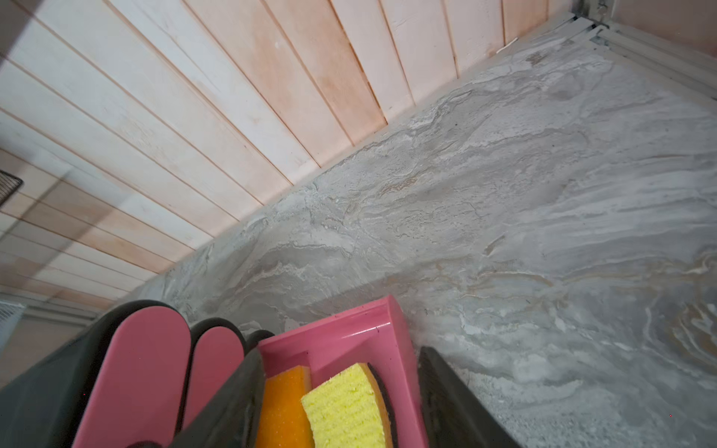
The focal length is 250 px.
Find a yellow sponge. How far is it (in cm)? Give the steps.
Pixel: (344, 406)
Endpoints: (310, 426), (383, 402)
Span in the image = sqrt((383 - 310)^2 + (426 - 402)^2) = 77 px
Real span ≈ 6.5 cm
Distance from the camera = focal length * real span / span in the image = 250 * 6.5 / 77 = 21.1 cm
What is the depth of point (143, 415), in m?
0.157
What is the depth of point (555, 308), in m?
0.190
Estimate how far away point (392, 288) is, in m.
0.268
